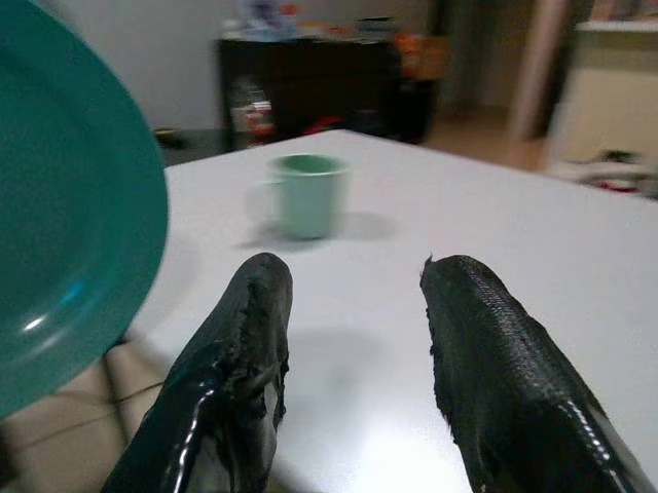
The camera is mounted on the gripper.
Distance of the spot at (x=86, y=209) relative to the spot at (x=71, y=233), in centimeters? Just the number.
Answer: 1.6
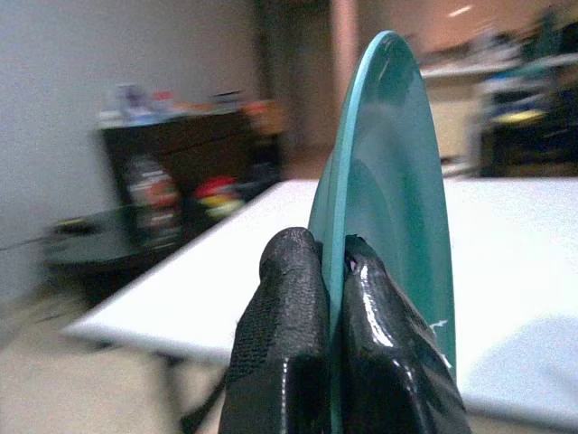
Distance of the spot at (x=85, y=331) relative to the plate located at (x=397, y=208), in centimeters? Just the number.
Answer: 38.8
